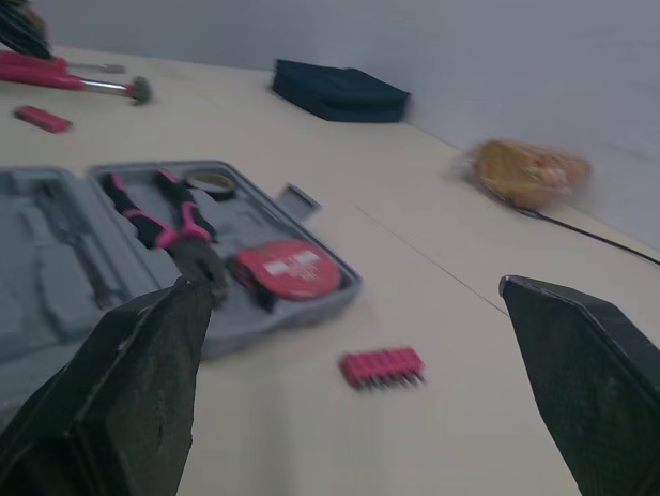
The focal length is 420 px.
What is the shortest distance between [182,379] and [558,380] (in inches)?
2.78

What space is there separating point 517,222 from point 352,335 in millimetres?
348

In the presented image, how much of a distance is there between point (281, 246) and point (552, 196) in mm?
416

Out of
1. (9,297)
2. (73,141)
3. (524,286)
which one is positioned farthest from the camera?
(73,141)

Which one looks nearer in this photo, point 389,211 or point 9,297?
point 9,297

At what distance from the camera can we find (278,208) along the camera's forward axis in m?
0.331

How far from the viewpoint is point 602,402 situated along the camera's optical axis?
0.065m

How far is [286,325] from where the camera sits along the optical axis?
0.238 m

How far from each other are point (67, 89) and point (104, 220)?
330 millimetres

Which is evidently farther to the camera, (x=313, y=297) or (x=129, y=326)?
(x=313, y=297)

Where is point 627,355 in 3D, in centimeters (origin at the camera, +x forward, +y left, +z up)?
(6.0, -4.3, -1.6)

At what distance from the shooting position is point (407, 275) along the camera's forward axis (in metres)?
0.338

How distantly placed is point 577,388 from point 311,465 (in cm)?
14.0

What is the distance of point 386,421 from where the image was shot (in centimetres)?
21.1

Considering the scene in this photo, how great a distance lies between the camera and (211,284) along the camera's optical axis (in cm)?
23.8

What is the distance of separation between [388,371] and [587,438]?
165 mm

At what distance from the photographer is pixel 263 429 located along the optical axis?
0.190 m

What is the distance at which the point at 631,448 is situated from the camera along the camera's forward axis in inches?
2.35

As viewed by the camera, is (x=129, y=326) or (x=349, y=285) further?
(x=349, y=285)

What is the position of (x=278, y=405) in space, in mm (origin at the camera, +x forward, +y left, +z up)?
(202, 25, -76)

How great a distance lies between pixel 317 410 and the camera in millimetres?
206

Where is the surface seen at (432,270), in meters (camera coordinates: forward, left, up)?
(0.356, -0.087, -0.019)

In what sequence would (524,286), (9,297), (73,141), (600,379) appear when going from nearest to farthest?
(600,379), (524,286), (9,297), (73,141)
